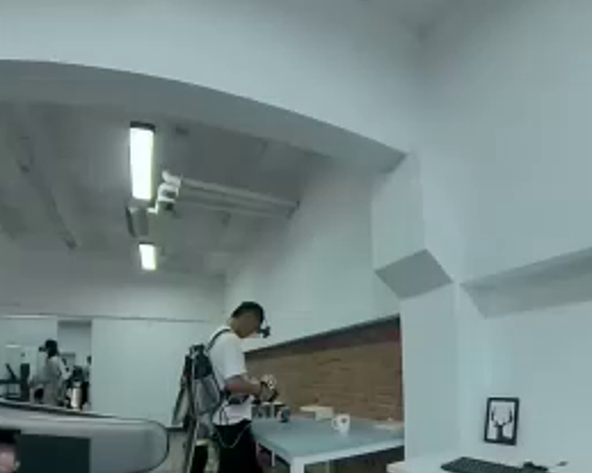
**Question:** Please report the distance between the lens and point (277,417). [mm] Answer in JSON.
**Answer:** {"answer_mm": 2388}

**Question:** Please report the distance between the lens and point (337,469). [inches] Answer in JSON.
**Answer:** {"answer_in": 92.5}

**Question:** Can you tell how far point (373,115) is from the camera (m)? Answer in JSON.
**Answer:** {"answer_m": 1.667}

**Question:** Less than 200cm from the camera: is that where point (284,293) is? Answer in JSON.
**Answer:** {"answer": false}

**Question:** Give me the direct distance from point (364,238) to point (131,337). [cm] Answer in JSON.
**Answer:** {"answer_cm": 477.2}

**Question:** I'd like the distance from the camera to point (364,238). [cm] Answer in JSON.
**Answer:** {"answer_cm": 233.7}

